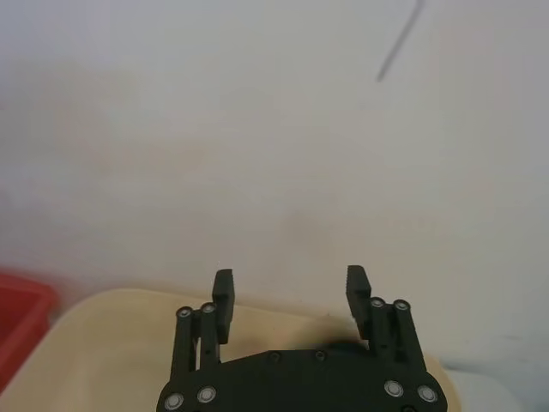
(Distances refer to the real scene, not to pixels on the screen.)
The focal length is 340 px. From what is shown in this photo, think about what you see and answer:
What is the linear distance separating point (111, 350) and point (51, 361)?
70 millimetres

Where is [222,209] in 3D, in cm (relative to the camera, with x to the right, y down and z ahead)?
(-4.3, 0.3, 29.0)

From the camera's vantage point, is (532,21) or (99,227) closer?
(532,21)

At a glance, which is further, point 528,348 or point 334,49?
point 528,348

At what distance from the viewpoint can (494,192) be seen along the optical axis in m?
0.286

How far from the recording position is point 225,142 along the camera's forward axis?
25.8 cm

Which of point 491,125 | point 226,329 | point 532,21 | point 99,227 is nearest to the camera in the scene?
point 226,329

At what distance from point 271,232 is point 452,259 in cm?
17.8

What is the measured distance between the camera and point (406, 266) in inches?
12.87

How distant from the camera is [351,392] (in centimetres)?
9.9

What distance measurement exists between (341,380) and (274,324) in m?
0.240

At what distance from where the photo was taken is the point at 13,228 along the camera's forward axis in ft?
0.973

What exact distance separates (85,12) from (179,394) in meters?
0.227

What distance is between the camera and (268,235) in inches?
12.03

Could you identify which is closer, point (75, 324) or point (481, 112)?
point (481, 112)

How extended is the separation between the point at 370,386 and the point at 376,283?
250 millimetres

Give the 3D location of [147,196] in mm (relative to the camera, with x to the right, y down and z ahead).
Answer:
(-104, -8, 282)

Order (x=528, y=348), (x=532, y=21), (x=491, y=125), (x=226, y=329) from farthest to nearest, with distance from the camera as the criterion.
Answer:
(x=528, y=348) → (x=491, y=125) → (x=532, y=21) → (x=226, y=329)

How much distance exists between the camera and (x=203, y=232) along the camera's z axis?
303 mm

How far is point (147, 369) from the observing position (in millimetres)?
329

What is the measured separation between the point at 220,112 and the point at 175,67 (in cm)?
4.2

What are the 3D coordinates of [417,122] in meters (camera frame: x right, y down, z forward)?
(0.109, -0.063, 0.253)

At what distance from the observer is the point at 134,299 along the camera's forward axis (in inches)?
12.43
